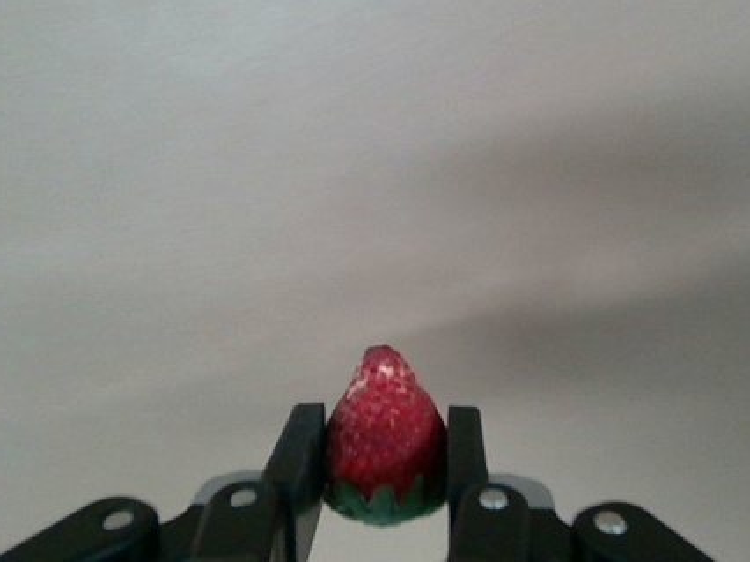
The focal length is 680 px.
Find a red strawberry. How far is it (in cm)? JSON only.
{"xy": [384, 428], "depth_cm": 14.4}
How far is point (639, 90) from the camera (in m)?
0.224
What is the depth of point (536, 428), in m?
0.250
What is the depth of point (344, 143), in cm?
23.5
